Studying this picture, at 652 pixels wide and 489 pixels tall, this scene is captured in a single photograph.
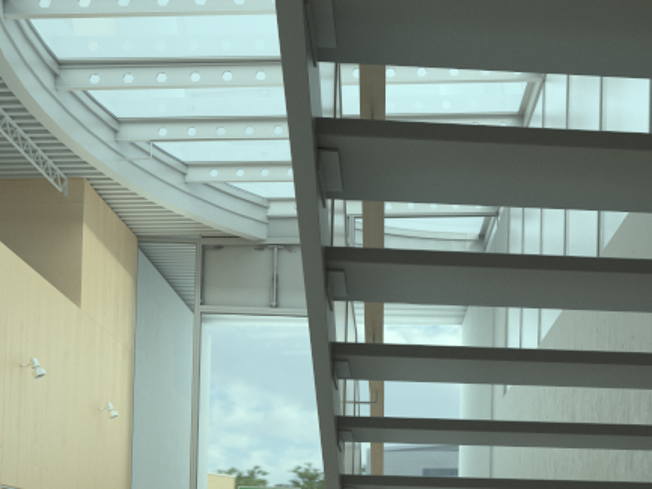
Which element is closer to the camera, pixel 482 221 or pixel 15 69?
pixel 15 69

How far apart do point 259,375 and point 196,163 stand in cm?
293

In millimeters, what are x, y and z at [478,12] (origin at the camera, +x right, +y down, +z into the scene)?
(302, -440, 2640)

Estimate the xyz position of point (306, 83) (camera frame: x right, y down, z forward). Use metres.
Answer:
(-0.03, -0.30, 2.67)

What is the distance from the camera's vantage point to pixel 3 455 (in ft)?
37.7

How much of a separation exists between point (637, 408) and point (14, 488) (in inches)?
271

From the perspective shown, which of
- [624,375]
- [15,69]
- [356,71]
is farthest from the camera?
[356,71]

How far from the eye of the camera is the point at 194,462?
16909 mm

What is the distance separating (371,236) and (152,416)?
12.7 meters

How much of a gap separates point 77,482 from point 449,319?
5615 millimetres

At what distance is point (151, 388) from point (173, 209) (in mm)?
2648

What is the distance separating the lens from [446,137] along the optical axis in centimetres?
288

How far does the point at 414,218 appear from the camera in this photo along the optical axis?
17612 millimetres

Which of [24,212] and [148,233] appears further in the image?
[148,233]

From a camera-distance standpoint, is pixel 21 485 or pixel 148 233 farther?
pixel 148 233

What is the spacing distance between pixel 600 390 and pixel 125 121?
7.70m

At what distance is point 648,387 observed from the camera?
13.5ft

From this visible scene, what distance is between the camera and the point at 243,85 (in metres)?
12.7

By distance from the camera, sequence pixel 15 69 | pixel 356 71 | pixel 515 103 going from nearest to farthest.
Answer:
pixel 15 69 < pixel 356 71 < pixel 515 103

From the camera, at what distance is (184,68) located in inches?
502

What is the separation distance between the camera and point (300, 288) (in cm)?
1750

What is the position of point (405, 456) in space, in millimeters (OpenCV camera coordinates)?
(1028, 2771, 16837)

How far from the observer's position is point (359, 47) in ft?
9.33
